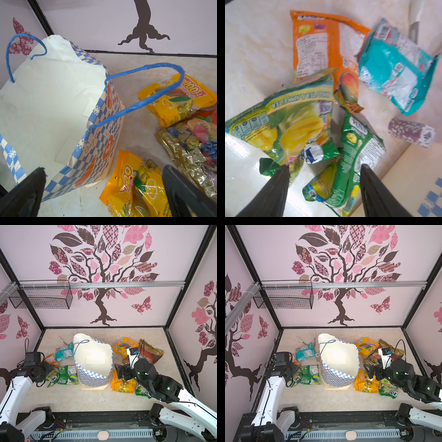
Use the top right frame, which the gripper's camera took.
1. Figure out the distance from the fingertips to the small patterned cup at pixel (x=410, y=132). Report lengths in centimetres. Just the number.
20.7
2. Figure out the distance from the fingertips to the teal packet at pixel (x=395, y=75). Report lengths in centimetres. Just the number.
21.2
